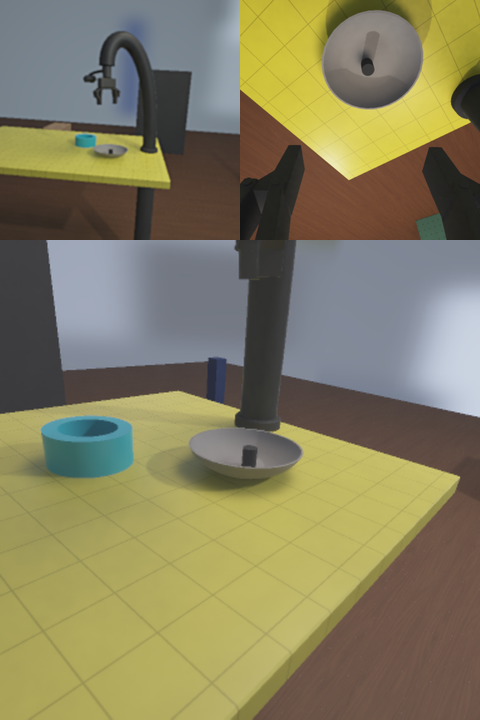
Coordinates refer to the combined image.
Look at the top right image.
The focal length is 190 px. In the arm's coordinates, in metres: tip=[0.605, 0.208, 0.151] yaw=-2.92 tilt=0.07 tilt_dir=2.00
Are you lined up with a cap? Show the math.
Cap: at (367, 67)
Spot straight below the gripper: (354, 54)
Error right in the image ≈ 0.020 m
Error up in the image ≈ -0.011 m
Image right, in the arm's axes = (cos(yaw), sin(yaw)) = (cos(-2.92), sin(-2.92)) = (-0.976, -0.220)
Image up, in the arm's axes = (-sin(yaw), cos(yaw)) = (0.220, -0.976)
Move = error right × image right + error up × image up = 0.020 × (-0.976, -0.220) + (-0.011) × (0.220, -0.976) = (-0.022, 0.006) m
Goal = tip + move = (0.605, 0.208) + (-0.022, 0.006) = (0.583, 0.214) m
Length of the move = √((-0.022)² + 0.006²) = 0.023 m
Lined up (within 0.02 m)? 0.023 ≥ 0.02, so no
